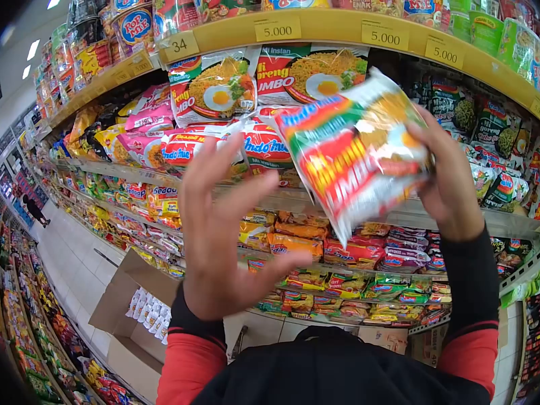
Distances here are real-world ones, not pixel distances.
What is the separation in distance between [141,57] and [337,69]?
11.22 inches

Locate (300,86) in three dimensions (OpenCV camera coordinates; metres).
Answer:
(0.036, -0.145, 0.228)

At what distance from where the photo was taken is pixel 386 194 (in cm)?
14.2

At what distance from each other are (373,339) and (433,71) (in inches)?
48.43

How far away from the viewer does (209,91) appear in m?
0.242

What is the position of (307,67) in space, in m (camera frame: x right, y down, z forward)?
(0.042, -0.162, 0.208)

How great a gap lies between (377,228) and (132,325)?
3.903 feet

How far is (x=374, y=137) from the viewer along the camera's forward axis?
14.5 cm

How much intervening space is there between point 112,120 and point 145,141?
10.45 inches

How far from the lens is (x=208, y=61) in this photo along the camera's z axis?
0.725 ft

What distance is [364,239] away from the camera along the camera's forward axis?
426 mm

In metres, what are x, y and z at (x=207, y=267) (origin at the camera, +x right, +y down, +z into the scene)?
(-0.040, 0.041, 0.122)

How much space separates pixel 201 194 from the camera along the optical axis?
0.122m

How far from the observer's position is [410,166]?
0.461 feet

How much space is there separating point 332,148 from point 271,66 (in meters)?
0.153

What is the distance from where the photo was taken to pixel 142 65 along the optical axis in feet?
0.755

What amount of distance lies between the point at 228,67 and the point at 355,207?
0.731ft

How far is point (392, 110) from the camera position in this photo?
15.2 cm
